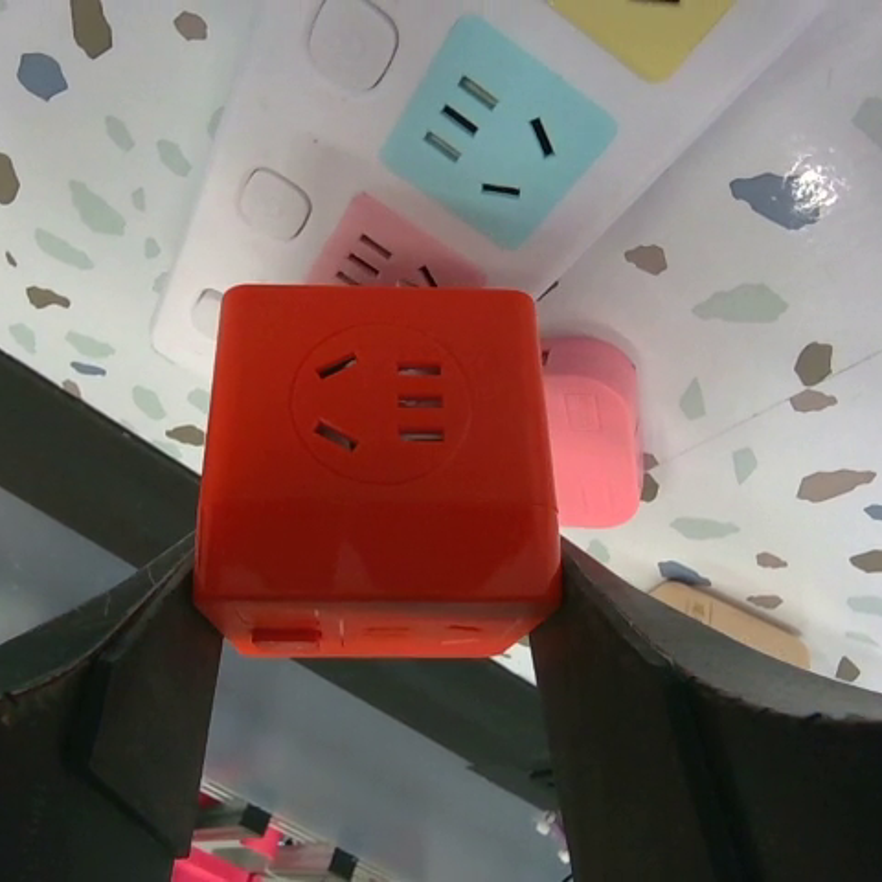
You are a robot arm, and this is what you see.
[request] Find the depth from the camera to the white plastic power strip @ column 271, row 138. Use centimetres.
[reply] 14.9 cm
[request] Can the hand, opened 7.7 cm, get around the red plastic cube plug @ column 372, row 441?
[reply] yes
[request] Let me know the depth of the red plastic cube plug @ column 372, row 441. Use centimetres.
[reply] 12.1 cm
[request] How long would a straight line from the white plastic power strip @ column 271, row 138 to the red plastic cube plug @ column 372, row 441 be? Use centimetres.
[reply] 7.2 cm
